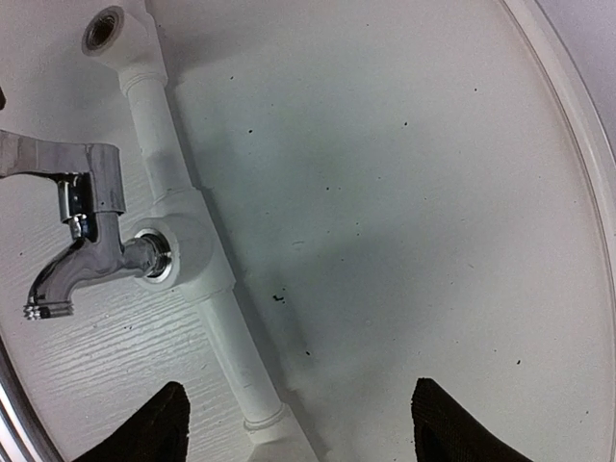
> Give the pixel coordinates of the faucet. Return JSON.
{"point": [82, 250]}
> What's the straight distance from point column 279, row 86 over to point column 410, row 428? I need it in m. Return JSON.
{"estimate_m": 0.288}
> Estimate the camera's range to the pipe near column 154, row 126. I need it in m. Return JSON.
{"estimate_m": 0.190}
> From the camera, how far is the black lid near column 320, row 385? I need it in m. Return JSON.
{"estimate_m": null}
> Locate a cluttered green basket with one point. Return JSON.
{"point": null}
